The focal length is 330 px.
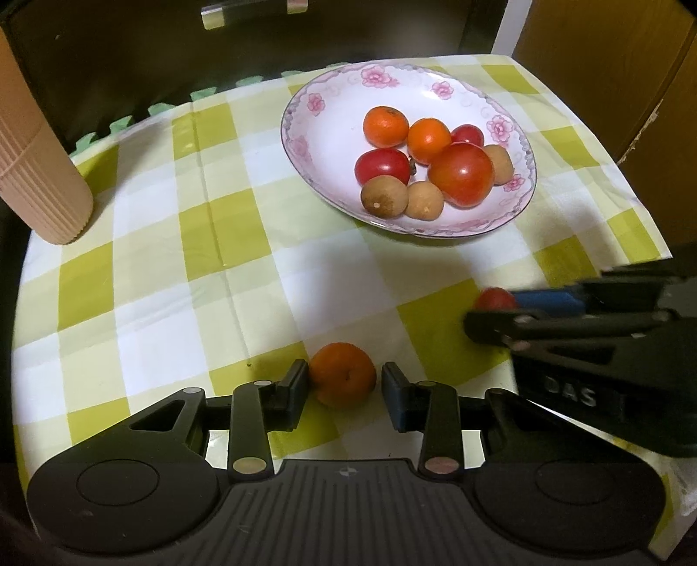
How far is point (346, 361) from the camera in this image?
13.9 cm

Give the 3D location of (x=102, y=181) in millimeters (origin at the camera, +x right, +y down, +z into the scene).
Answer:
(-205, -94, 204)

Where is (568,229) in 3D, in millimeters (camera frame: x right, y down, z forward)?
(176, -52, 212)

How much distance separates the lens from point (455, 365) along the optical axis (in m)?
0.172

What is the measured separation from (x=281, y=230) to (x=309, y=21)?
210mm

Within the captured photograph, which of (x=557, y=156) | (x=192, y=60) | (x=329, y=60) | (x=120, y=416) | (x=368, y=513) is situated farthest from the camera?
(x=329, y=60)

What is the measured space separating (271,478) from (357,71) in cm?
27.7

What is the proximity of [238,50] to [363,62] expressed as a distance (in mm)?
129

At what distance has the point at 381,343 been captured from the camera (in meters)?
0.174

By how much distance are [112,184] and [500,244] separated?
0.300 metres

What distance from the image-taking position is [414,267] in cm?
19.3

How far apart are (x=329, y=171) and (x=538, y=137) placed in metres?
0.214

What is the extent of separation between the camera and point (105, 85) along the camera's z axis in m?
0.191

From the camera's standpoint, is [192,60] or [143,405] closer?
[143,405]

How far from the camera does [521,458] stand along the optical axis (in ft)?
0.189

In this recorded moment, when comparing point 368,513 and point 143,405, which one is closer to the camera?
point 368,513

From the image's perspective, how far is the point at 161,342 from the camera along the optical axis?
163 millimetres

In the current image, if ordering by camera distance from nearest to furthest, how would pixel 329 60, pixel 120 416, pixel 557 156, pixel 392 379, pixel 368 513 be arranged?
1. pixel 368 513
2. pixel 392 379
3. pixel 120 416
4. pixel 557 156
5. pixel 329 60

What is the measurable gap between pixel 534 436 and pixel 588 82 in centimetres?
83.7

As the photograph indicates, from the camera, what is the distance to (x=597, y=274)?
19.9 centimetres

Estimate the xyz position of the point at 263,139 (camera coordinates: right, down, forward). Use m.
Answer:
(-0.065, -0.120, 0.225)

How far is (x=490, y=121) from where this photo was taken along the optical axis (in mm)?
219

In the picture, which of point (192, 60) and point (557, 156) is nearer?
point (192, 60)
